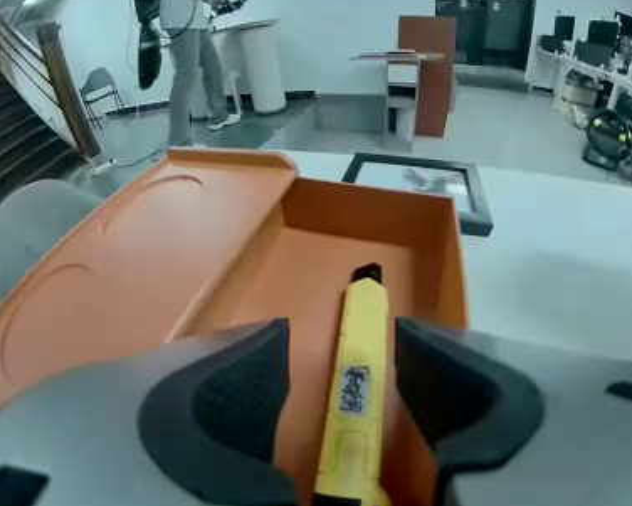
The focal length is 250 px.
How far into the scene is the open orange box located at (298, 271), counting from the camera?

I'd say 20.2 cm.

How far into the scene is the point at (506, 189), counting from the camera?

I'd say 24.0 cm.

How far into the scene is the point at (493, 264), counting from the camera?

I'd say 18.1 cm.

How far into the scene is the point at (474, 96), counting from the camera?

I'd say 260.1 cm.

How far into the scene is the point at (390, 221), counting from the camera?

I'd say 18.7 cm.

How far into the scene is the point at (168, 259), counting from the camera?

I'd say 13.5 cm.

